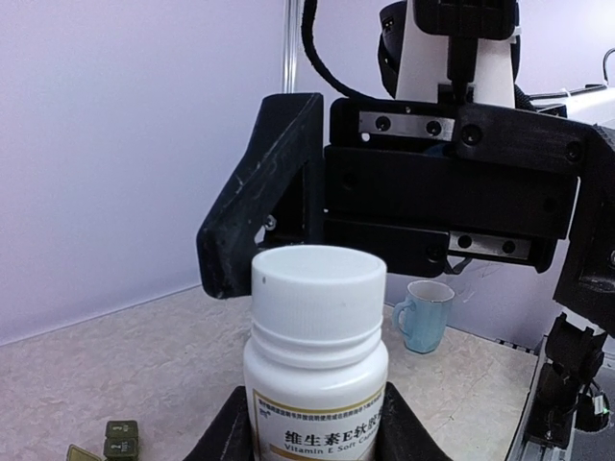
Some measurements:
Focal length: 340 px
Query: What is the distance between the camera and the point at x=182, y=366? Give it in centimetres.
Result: 48.5 centimetres
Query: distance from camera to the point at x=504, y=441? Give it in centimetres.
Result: 33.4 centimetres
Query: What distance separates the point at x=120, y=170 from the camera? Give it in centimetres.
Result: 60.3 centimetres
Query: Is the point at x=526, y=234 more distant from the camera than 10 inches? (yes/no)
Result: no
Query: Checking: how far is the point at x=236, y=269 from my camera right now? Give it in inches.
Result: 2.8 inches
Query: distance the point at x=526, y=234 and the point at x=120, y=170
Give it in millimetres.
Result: 683 millimetres
